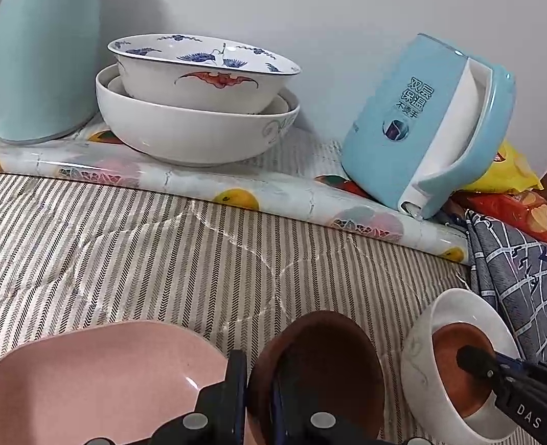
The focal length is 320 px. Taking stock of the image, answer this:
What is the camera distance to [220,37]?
1.098ft

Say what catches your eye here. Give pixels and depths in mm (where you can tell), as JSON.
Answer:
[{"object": "fruit-printed plastic sheet", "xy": [209, 180], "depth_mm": 253}, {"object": "striped quilted cover", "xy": [66, 252], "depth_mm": 192}, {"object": "pale-blue thermos jug", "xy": [41, 42]}]

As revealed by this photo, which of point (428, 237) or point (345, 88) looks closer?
point (428, 237)

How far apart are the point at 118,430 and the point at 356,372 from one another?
121 mm

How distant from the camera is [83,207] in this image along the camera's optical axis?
223mm

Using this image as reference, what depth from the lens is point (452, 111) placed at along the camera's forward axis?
0.255 m

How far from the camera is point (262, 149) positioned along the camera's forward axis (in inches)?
10.51

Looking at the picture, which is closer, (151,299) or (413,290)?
(151,299)

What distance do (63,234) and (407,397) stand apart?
0.277 m

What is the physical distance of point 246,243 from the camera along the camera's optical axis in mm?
250

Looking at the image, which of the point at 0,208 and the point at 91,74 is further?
the point at 91,74

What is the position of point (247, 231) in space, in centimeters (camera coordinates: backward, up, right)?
(-25.8, -0.7, -2.1)

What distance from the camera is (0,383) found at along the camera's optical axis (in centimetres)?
9.1

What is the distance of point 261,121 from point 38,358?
0.212m

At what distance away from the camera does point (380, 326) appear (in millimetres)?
235

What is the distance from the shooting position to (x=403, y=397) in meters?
0.195

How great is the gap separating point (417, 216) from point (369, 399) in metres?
0.238

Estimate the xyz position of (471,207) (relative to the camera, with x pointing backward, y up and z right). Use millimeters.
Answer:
(-402, 35, 293)
